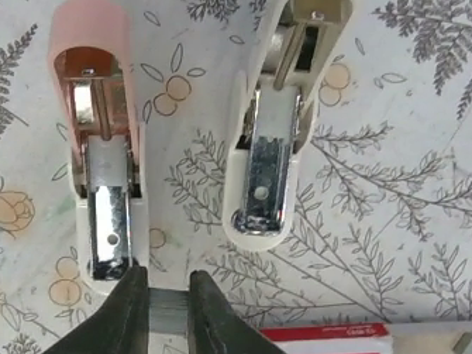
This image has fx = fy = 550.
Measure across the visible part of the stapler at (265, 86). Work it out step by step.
Actual size ≈ 2.8 cm
Edges: (235, 78), (315, 101)
Size in pixels = √((315 - 235)² + (101 - 78)²) = 83 px
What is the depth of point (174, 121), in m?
0.21
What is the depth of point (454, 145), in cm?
21.5
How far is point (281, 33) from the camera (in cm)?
15.7
